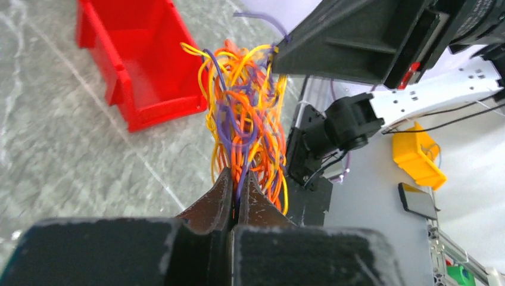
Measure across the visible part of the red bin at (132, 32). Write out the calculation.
Actual size ≈ 13.0 cm
Edges: (99, 67), (192, 40)
Apparent size = sqrt((192 - 99)^2 + (67 - 40)^2) = 97 px
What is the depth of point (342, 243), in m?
0.032
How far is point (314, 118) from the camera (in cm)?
57.3
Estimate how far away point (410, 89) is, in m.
0.418
